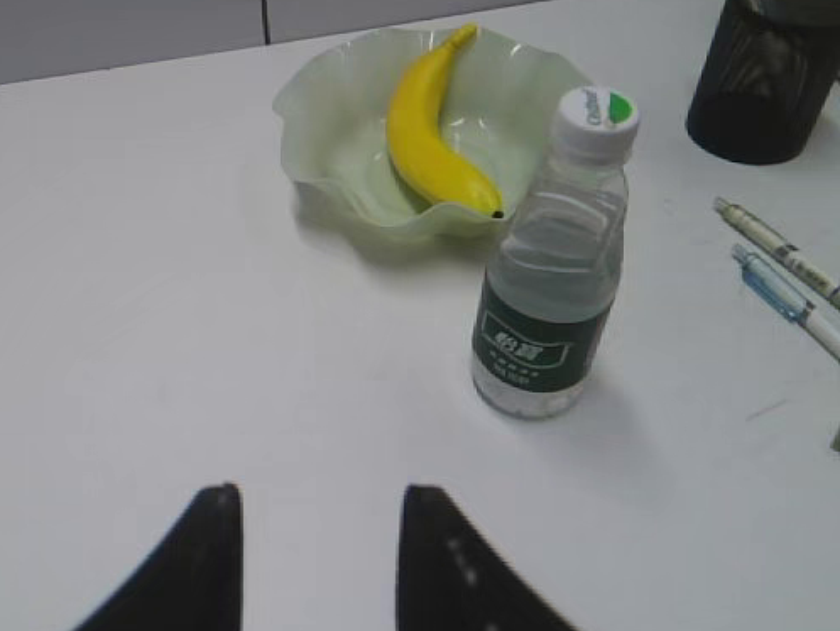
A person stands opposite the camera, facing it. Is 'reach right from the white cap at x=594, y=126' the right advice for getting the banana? yes
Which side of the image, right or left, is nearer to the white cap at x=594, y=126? right
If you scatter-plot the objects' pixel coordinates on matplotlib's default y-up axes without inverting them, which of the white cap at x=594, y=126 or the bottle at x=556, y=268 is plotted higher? the bottle
